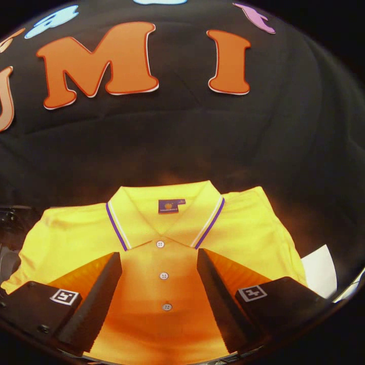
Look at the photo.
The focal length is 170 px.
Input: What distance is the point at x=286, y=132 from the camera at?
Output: 61.1 centimetres
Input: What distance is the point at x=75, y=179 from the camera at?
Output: 57.9 centimetres
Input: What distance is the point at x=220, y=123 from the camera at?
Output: 54.1 centimetres
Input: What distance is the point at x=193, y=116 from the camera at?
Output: 50.8 centimetres
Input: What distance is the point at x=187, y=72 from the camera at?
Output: 39.6 centimetres
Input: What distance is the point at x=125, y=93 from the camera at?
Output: 40.5 centimetres
